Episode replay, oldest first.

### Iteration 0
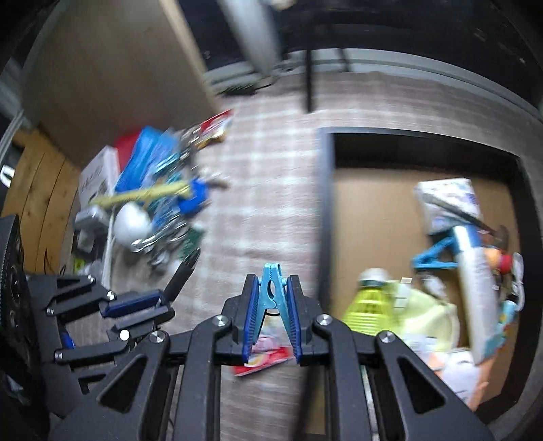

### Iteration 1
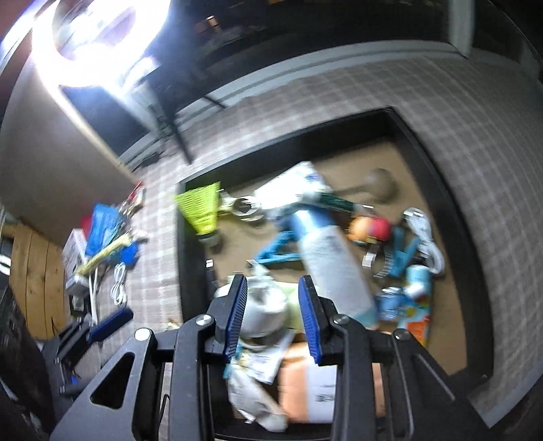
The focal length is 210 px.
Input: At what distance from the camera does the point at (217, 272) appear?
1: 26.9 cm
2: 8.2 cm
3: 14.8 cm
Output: 1: 26.9 cm
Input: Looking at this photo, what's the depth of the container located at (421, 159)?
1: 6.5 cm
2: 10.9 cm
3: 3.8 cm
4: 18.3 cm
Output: 4: 18.3 cm
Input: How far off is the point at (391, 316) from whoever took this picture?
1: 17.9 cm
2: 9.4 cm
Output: 1: 17.9 cm
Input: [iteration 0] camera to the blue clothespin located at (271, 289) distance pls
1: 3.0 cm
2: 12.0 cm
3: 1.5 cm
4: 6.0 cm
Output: 2: 12.0 cm
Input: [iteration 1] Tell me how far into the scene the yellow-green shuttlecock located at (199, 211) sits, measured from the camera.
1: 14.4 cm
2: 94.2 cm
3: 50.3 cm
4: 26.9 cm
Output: 4: 26.9 cm
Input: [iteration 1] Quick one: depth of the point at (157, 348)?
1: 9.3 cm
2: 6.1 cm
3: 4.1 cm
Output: 2: 6.1 cm
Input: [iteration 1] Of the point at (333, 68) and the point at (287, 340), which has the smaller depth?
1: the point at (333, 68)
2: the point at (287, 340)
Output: 2: the point at (287, 340)
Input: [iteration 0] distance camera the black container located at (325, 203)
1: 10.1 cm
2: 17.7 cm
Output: 2: 17.7 cm
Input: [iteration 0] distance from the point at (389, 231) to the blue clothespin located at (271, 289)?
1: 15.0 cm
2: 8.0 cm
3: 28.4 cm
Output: 1: 15.0 cm
